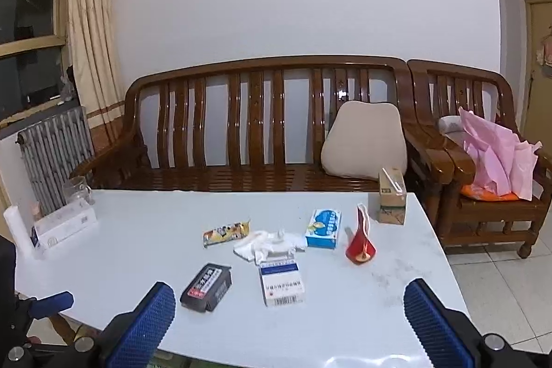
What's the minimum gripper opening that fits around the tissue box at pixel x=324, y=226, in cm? about 5.9 centimeters
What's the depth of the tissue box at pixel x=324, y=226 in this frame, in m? about 0.557 meters
